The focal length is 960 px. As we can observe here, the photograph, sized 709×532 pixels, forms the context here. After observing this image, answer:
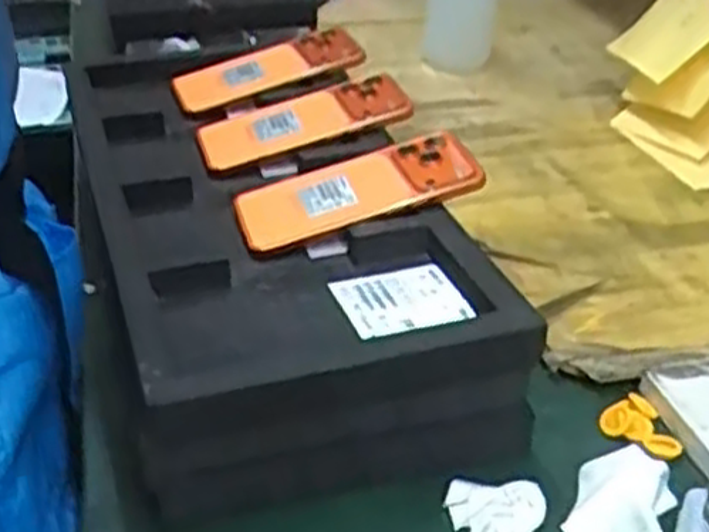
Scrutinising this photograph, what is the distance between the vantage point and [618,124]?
98.6cm

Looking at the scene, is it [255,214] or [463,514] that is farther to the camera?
[255,214]

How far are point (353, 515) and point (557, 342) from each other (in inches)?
7.83

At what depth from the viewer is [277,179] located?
0.709 m

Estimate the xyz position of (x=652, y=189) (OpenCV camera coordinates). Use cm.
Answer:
(26.4, -6.7, 86.8)

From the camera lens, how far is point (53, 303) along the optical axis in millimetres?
554

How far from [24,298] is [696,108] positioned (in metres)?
0.651

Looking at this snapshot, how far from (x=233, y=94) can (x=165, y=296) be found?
315 mm

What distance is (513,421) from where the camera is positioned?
560 mm

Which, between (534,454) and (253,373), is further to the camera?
(534,454)

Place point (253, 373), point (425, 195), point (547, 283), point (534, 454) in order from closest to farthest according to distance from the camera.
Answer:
1. point (253, 373)
2. point (534, 454)
3. point (425, 195)
4. point (547, 283)

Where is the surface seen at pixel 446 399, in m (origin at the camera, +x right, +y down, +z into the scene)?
(0.051, 0.073, 0.534)

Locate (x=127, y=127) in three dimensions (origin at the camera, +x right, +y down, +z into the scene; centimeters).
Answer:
(-18.0, -11.0, 75.8)

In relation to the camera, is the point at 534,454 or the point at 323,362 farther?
the point at 534,454

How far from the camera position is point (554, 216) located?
81.5 centimetres

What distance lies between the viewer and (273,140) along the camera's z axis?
0.742 metres

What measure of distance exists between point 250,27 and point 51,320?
57.4 centimetres

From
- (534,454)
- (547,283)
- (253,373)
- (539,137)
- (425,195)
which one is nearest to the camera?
(253,373)

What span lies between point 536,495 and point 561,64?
2.337 feet

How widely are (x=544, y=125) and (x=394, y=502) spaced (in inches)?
22.07

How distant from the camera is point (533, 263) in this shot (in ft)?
2.452

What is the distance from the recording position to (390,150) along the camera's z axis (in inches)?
27.40

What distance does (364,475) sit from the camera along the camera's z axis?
1.783 ft
